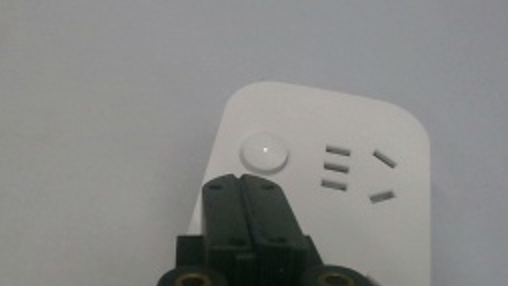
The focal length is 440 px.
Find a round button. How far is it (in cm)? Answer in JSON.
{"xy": [265, 153], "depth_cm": 13.5}
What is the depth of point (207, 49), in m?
0.207
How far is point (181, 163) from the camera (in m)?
0.174
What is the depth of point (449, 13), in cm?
21.9
